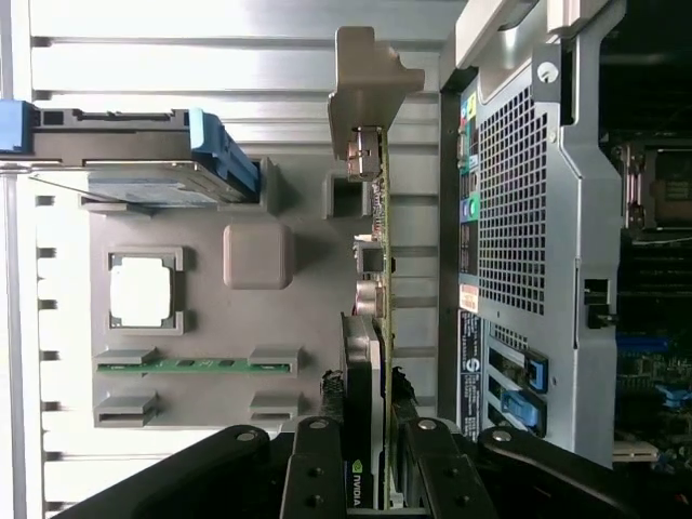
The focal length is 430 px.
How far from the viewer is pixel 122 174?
0.623 feet

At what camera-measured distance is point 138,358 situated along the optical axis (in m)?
0.30

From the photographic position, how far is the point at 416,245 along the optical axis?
33.2cm

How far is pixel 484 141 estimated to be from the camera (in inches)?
10.48

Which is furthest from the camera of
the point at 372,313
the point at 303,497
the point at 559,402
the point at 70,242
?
the point at 70,242

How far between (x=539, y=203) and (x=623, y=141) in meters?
0.17

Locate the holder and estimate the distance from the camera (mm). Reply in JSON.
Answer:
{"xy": [258, 357], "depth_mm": 303}

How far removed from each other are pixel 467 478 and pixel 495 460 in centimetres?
1.9

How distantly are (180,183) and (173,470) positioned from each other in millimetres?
159

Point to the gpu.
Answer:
(376, 216)

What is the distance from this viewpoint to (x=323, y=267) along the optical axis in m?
0.33

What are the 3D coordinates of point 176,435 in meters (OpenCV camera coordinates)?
(-0.132, 0.134, 0.331)

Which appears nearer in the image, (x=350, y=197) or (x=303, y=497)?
(x=303, y=497)

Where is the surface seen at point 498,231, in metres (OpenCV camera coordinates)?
(0.088, -0.019, 0.244)

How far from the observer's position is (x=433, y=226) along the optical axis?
1.090 ft

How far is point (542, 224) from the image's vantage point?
194 millimetres

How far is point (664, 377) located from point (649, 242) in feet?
0.34

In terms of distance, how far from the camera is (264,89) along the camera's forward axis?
0.33m

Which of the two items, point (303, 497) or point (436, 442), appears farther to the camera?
point (436, 442)
